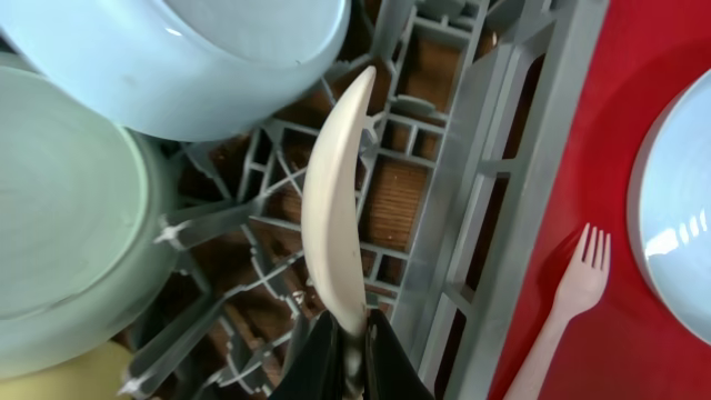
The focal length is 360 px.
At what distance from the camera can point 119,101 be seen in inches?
4.20

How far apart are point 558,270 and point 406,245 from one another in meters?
0.096

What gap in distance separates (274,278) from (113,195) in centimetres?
8.5

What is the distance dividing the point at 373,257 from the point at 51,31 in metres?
0.160

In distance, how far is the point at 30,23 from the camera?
9.0 cm

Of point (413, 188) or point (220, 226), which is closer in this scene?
point (220, 226)

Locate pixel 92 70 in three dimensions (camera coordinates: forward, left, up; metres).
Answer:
(0.098, 0.072, 0.036)

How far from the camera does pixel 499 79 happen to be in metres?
0.147

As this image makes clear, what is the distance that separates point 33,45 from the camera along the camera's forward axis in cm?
9.4

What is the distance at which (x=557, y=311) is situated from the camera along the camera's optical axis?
8.46 inches

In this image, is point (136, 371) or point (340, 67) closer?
point (136, 371)

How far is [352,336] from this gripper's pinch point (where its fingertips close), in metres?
0.008

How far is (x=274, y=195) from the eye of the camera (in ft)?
0.657

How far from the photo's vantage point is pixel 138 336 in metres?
0.182

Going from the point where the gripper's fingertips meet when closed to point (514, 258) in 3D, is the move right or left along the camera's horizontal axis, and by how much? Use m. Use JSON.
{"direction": "right", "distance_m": 0.051}

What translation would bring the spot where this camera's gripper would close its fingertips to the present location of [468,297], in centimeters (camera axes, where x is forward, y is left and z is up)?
(3.4, -4.1, -0.1)

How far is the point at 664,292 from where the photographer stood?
21.4 centimetres

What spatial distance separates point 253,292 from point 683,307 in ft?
0.845

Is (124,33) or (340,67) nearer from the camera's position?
(124,33)

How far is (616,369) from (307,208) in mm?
249

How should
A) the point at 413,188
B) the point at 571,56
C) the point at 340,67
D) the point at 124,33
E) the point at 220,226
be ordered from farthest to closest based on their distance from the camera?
the point at 413,188
the point at 340,67
the point at 220,226
the point at 571,56
the point at 124,33

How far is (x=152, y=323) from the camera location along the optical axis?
192 millimetres

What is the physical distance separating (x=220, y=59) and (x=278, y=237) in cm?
11.8

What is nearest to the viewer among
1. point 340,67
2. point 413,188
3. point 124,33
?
point 124,33

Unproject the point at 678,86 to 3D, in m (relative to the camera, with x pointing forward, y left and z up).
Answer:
(0.213, -0.193, 0.069)

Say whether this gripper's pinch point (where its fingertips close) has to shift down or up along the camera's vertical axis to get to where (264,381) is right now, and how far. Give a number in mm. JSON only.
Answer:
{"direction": "down", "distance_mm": 64}

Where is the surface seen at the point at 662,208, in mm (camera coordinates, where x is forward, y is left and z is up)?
(213, -183, -4)
